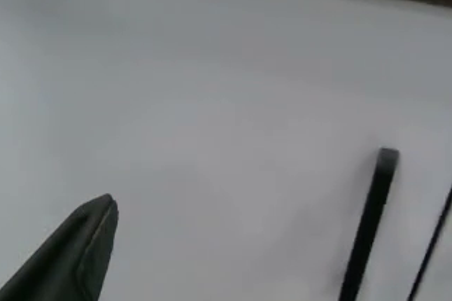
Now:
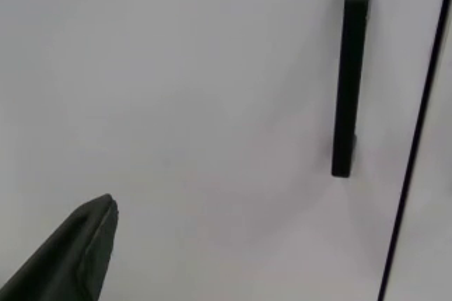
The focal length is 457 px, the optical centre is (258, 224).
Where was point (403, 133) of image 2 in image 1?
[405, 279]
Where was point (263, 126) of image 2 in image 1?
[284, 249]
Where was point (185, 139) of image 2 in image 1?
[211, 244]
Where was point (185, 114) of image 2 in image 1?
[217, 224]
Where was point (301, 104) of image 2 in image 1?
[321, 237]
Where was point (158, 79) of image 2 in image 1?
[201, 191]
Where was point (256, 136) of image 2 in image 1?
[276, 255]
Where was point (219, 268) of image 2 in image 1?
out of view
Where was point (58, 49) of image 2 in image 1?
[120, 149]
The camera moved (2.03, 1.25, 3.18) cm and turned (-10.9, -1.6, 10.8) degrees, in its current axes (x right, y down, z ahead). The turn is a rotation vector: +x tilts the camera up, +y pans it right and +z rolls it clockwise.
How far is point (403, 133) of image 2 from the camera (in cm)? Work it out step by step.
Match in image 1: (405, 279)
Lens distortion: small
Corrected for the turn = (405, 279) rotated by (10.9, 1.6, -10.8) degrees = (419, 162)
Disparity in y = 162 - 133 = 29 px
Pixels from centre = 162 - 224 = -62 px
Depth = (focal length · move down - pixels from centre · move ahead) / disparity = (457 · 1.25 - (-62) · 3.18) / 29 = (571.25 - (-197.16)) / 29 = 768.41 / 29 = 26.5 cm
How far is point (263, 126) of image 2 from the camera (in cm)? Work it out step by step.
Match in image 1: (284, 249)
Lens distortion: small
Corrected for the turn = (284, 249) rotated by (10.9, 1.6, -10.8) degrees = (293, 156)
Disparity in x = 293 - 263 = 30 px
Pixels from centre = 293 - 258 = 35 px
Depth = (focal length · move right - pixels from centre · move ahead) / disparity = (457 · 2.03 - 35 · 3.18) / 30 = (927.71 - 111.3) / 30 = 816.41 / 30 = 27.2 cm
